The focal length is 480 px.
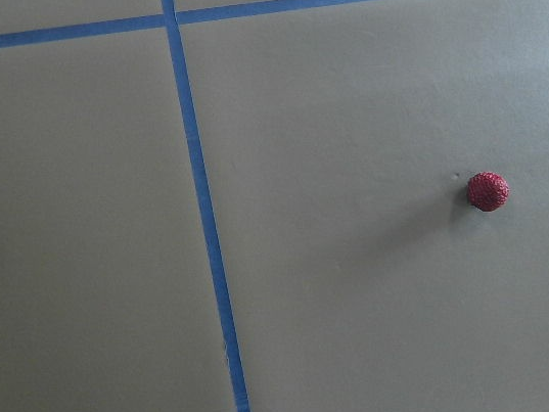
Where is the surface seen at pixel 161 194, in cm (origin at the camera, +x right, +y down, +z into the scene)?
(-8.5, -0.8, 35.5)

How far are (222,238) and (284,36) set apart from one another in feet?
0.55

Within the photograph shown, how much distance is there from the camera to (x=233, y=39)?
0.37 meters

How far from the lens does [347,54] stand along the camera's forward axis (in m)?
0.38

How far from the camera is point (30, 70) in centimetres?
34.4

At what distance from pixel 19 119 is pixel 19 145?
0.02m

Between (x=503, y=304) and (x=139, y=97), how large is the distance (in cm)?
33.3

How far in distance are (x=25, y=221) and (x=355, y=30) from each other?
291mm

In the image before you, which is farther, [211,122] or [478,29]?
[478,29]

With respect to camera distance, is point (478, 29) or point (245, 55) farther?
point (478, 29)

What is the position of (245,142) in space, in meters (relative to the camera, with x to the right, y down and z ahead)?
(-0.022, -0.049, 0.366)

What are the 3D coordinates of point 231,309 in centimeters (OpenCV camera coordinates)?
(-3.2, 7.8, 36.0)

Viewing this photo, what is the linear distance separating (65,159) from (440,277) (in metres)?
0.30

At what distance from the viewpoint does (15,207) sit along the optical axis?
33.9 centimetres

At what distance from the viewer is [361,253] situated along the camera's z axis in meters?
0.38

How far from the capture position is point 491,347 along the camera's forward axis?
0.39 metres

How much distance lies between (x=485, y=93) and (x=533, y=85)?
4.5cm

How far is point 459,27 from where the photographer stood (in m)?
0.40

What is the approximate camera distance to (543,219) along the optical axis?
1.315ft

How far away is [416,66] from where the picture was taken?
1.277 feet
